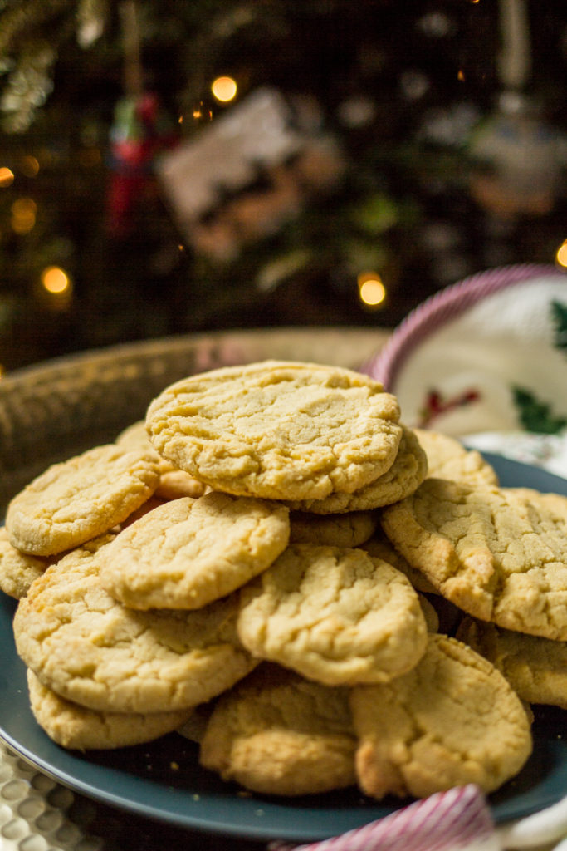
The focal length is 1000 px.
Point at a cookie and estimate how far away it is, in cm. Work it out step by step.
Location: (276, 430)
Endpoints: (146, 425), (398, 432)
Span in the image = √((398 − 146)² + (432 − 425)²) = 252 px
Physical span ≈ 7.4 cm
Distance = focal length × physical span ÷ span in the image = 1000 × 7.4 ÷ 252 = 29.4 cm
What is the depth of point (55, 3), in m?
0.42
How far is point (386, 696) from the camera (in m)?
0.26
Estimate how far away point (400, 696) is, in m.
0.26
